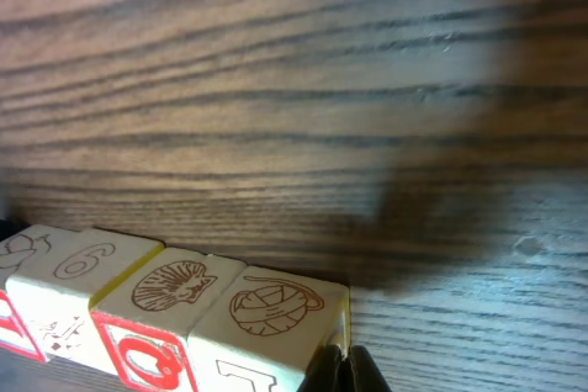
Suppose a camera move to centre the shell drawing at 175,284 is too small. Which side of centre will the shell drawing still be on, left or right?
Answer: Left.
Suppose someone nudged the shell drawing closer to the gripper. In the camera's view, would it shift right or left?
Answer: Right.
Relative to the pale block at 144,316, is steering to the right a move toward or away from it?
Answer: Away from.
